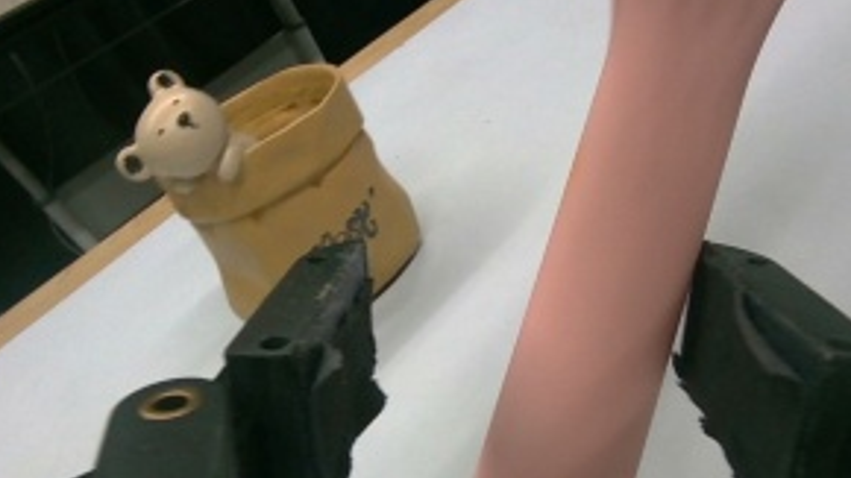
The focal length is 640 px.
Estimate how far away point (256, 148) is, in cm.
20.7
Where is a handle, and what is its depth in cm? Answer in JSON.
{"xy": [614, 300], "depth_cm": 9.4}
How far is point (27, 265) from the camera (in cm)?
143.6
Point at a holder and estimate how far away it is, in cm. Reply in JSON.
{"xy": [309, 203], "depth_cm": 22.3}
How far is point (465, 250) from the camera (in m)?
0.262
